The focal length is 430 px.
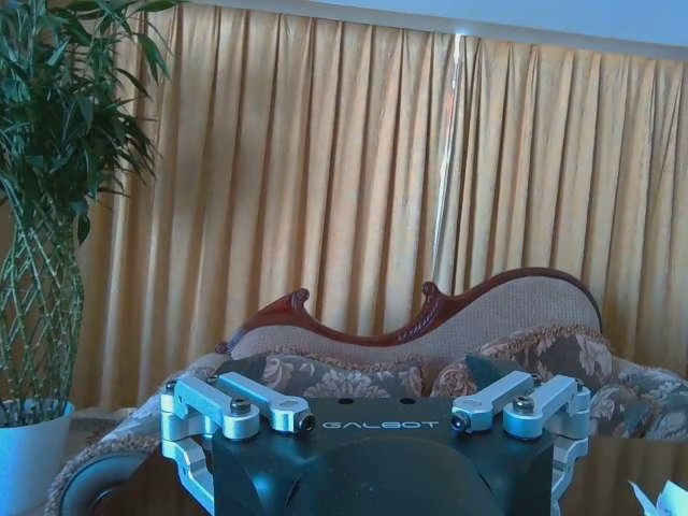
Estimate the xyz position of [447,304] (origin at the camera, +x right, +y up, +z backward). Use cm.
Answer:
(45.8, -18.5, -189.8)

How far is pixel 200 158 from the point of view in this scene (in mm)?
2331

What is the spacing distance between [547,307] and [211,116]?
196.7 centimetres

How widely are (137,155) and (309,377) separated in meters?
1.37

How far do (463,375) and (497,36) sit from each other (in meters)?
1.97

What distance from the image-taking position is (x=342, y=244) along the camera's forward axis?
237.1cm

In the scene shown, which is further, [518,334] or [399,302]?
[399,302]

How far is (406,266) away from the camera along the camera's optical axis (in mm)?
2375

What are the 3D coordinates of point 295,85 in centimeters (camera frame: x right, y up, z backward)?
(-28.1, 99.1, -234.8)

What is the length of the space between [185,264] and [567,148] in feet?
7.55

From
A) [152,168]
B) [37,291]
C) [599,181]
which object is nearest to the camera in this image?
[37,291]

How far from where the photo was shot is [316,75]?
7.717ft

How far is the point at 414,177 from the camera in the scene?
2.38 metres

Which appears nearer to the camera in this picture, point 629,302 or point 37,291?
point 37,291

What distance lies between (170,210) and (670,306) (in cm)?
297.8

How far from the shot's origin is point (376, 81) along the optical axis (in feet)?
7.79

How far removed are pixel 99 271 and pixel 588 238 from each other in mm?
2801

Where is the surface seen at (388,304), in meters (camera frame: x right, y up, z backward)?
(0.245, -0.235, -2.413)

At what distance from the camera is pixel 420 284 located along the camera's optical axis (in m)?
2.43

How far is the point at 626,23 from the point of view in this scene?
205.2 cm

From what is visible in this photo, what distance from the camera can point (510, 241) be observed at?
2473 millimetres

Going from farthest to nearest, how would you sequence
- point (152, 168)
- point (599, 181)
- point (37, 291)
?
point (599, 181) > point (152, 168) > point (37, 291)

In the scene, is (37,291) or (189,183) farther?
(189,183)
